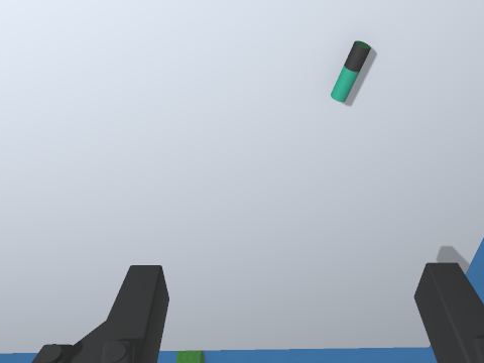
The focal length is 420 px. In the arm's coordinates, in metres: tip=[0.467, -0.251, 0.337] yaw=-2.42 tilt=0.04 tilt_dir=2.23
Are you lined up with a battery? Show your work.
Battery: pixel (350, 71)
Spot straight below the gripper: (271, 2)
Error right in the image ~ 0.065 m
Error up in the image ~ -0.050 m
Image right, in the arm's axes = (cos(yaw), sin(yaw)) = (cos(-2.42), sin(-2.42)) = (-0.751, -0.661)
Image up, in the arm's axes = (-sin(yaw), cos(yaw)) = (0.661, -0.751)
Move = error right * image right + error up * image up = 0.065 * (-0.751, -0.661) + (-0.050) * (0.661, -0.751) = (-0.082, -0.005) m
Target = tip + move = (0.467, -0.251) + (-0.082, -0.005) = (0.385, -0.256) m
Length of the move = sqrt((-0.082)**2 + (-0.005)**2) = 0.082 m
Lined up (within 0.02 m)? 0.082 >= 0.02, so no
